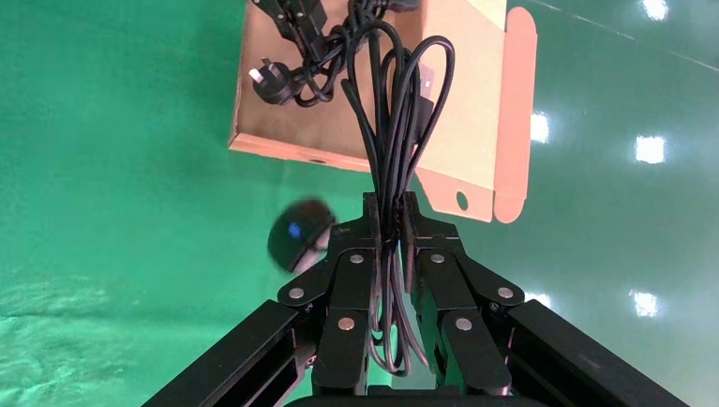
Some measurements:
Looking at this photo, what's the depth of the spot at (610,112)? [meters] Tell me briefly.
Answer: From the viewpoint of this photo, the spot at (610,112) is 0.636m away.
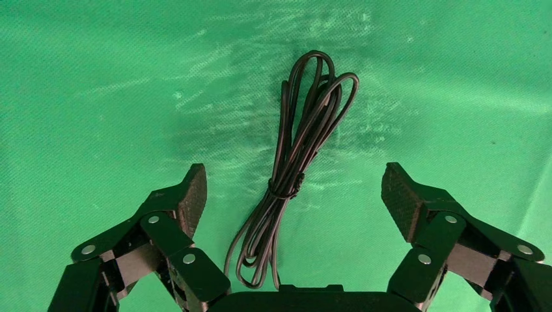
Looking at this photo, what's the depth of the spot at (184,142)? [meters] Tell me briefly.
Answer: From the viewpoint of this photo, the spot at (184,142) is 0.163m away.
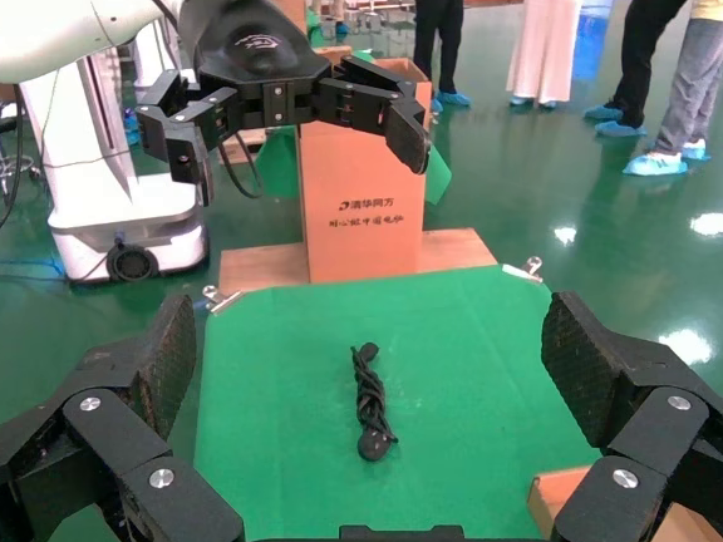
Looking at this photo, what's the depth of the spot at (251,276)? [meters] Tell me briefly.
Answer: From the viewpoint of this photo, the spot at (251,276) is 2.027m away.
